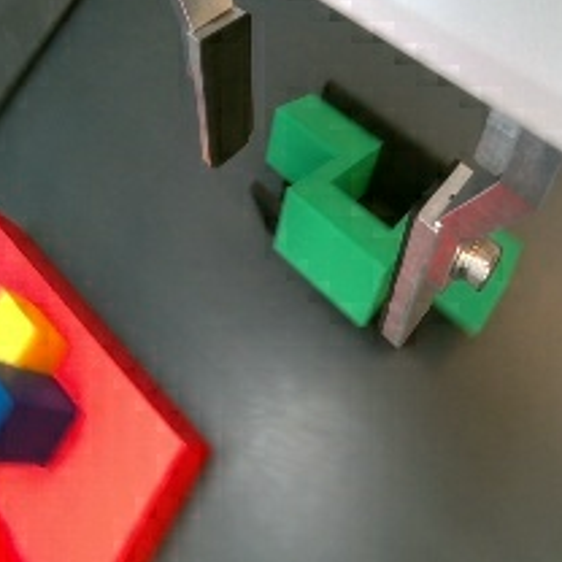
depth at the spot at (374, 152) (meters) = 0.286
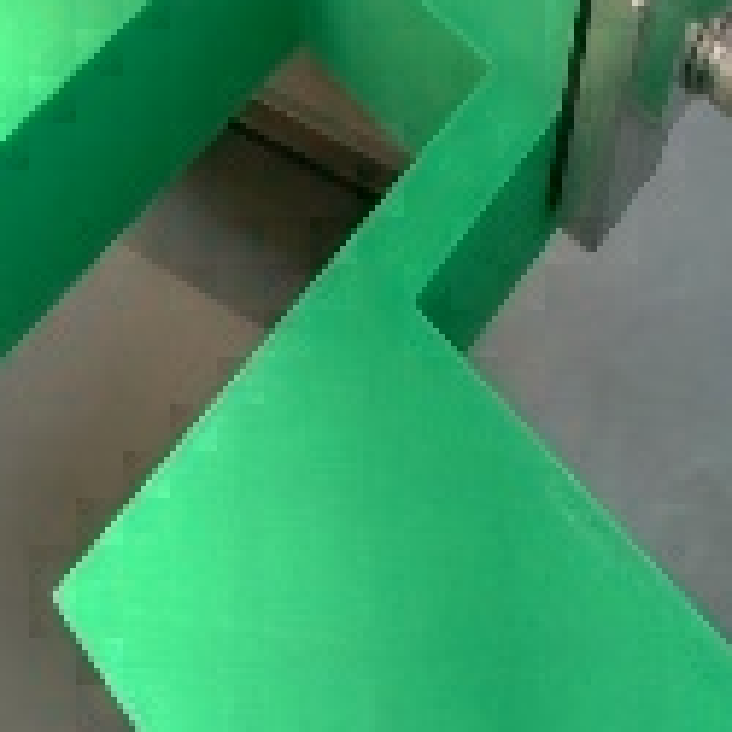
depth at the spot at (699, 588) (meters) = 0.233
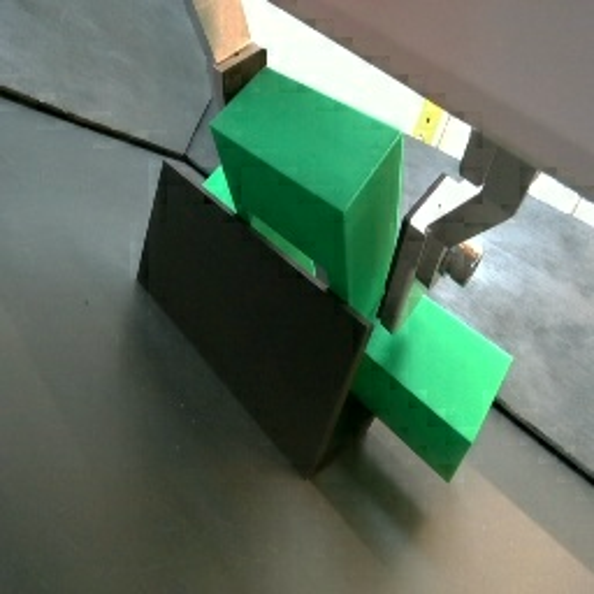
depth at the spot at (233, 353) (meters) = 0.151
